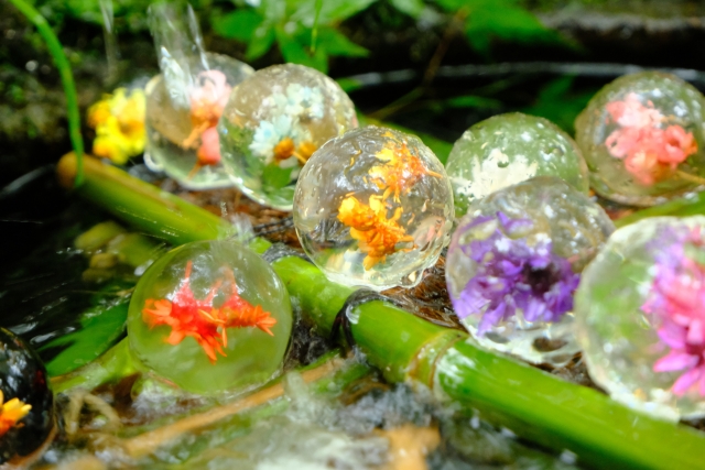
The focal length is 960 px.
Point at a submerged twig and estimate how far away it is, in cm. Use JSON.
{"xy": [218, 414], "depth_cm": 36.4}
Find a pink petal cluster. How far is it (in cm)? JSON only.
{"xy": [208, 112], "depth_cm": 51.4}
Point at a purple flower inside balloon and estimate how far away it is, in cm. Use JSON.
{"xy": [514, 276], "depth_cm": 35.3}
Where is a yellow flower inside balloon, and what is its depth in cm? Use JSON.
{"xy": [118, 126], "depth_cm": 58.1}
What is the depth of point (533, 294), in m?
0.352
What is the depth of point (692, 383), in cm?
32.4
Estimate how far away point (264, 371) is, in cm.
38.1
